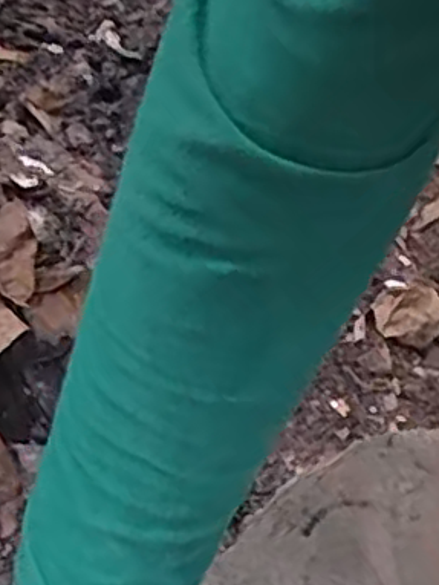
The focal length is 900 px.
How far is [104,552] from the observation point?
0.34 meters

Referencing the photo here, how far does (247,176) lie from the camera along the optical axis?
294mm

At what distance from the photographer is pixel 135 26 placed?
1.17 m

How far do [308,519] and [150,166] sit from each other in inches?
12.74

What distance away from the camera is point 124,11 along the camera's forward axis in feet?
3.95

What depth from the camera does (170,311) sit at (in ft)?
1.04

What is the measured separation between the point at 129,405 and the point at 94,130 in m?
0.65

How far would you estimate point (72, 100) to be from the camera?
960mm

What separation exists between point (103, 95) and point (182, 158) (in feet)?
2.35

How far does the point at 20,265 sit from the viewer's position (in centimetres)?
62.8

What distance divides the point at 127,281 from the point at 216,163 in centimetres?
5.8

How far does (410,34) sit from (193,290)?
110 mm

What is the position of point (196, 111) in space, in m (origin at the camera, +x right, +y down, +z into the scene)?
(-0.008, -0.059, 0.294)

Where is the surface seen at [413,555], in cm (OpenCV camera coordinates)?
(10.7, 14.5, 50.3)

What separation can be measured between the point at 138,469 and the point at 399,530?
8.81 inches

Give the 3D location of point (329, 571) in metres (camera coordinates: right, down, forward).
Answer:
(0.071, 0.180, 0.584)

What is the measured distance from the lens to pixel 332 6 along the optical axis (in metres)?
0.26

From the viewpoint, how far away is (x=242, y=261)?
311 mm
